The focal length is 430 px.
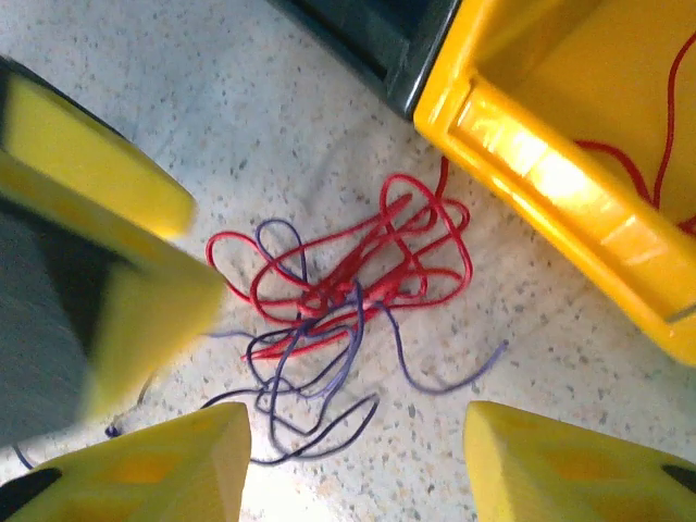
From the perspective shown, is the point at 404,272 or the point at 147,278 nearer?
the point at 147,278

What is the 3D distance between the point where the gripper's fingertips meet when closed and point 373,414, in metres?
0.084

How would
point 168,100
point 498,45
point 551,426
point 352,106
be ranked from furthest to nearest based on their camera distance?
point 168,100 → point 352,106 → point 498,45 → point 551,426

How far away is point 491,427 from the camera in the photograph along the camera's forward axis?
0.077m

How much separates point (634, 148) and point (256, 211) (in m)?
0.158

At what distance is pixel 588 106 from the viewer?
0.539 feet

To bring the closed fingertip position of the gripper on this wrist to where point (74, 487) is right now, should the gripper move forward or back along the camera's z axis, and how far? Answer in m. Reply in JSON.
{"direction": "back", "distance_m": 0.033}

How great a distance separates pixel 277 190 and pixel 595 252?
133mm

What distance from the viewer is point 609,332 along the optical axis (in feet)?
0.510

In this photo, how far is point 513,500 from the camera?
67 mm

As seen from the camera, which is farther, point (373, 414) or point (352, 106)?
point (352, 106)

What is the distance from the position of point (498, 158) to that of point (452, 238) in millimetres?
43

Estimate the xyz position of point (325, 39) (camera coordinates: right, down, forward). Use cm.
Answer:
(-0.9, -8.9, 16.8)

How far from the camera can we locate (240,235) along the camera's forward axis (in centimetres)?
20.0

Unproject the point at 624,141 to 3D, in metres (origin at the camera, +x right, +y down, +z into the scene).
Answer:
(0.104, -0.047, 0.159)

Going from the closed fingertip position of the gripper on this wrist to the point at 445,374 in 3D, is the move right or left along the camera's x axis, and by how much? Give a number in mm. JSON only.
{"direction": "right", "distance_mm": 36}

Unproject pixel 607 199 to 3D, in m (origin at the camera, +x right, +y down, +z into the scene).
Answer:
(0.074, -0.019, 0.121)

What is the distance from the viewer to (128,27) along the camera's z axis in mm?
239

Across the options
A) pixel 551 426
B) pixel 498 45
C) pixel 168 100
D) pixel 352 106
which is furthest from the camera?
pixel 168 100

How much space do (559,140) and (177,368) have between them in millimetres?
182

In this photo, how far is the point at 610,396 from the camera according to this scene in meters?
0.152

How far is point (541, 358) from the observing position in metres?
0.160

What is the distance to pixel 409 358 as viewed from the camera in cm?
17.3

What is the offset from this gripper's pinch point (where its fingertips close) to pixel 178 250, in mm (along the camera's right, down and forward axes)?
(-40, -38, 3)

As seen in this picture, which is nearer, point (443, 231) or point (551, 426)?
point (551, 426)

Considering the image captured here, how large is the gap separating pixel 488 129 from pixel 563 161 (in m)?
0.025
